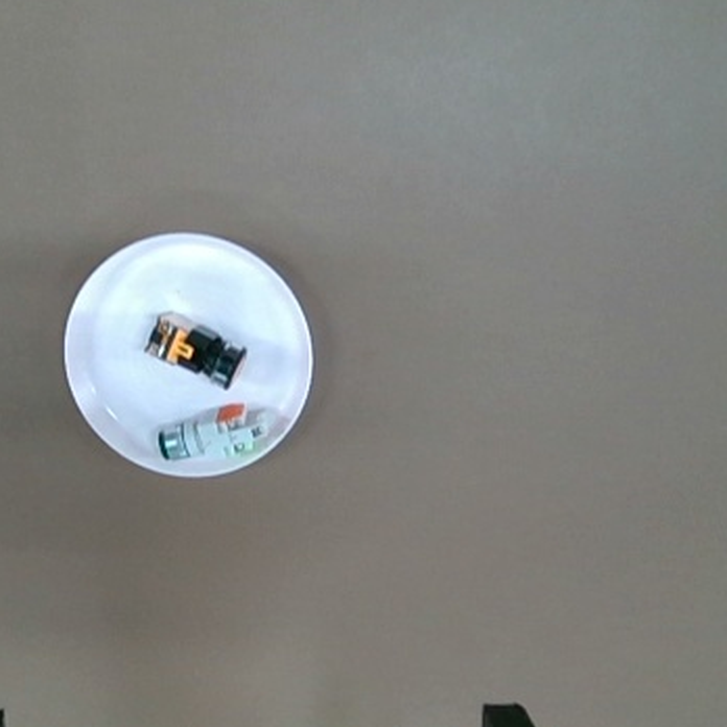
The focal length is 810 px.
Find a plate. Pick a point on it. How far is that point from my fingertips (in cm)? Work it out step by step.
Where the fingertips would meet: pixel (244, 721), depth ~ 16.4 cm
Plate: pixel (197, 276), depth ~ 59.0 cm
Ahead = object depth - fingertip depth = 59.0 - 16.4 = 42.6 cm
Right of the fingertips ~ -6.2 cm
Down from the fingertips ~ -17.0 cm
Total distance = sqrt(ahead**2 + right**2 + down**2) = sqrt(42.6**2 + (-6.2)**2 + (-17.0)**2) = 46.3 cm
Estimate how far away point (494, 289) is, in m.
0.596
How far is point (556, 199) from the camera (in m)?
0.574
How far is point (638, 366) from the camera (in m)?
0.611
